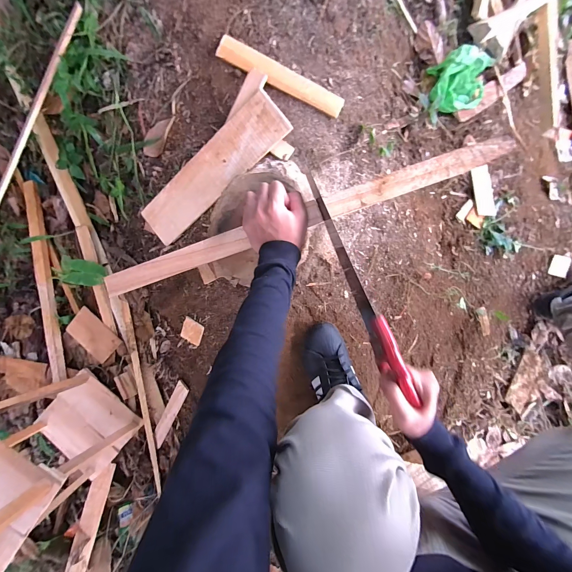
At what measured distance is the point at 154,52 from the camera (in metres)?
0.626

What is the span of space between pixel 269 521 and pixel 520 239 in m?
0.937

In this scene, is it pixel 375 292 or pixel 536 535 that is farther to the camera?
pixel 375 292

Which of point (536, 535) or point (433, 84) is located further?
point (433, 84)

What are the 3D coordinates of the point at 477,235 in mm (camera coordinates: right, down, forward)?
(503, -132, 740)

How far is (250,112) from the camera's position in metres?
0.592

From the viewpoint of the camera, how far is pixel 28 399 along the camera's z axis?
64.0cm

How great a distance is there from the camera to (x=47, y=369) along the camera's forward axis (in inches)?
33.11

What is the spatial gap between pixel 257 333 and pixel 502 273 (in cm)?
79.3

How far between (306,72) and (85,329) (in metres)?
0.909

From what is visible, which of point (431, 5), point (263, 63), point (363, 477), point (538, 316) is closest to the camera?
point (363, 477)

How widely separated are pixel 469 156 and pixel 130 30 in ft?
2.430

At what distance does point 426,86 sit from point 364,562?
3.260 feet

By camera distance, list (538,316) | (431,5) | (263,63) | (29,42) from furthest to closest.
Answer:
(538,316), (431,5), (29,42), (263,63)

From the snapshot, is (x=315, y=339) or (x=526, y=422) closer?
(x=315, y=339)

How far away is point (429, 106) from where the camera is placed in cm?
69.6

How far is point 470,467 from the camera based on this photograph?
37.1cm

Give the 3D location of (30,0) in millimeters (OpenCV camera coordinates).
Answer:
(-568, -634, 625)

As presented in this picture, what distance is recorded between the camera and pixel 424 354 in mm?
725

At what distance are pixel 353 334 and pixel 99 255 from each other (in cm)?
72.7

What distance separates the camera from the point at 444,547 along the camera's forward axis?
1.207ft

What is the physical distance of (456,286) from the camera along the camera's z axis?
0.740 metres

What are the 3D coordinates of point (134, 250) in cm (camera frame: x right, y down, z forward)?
(-41.3, -9.7, 76.7)
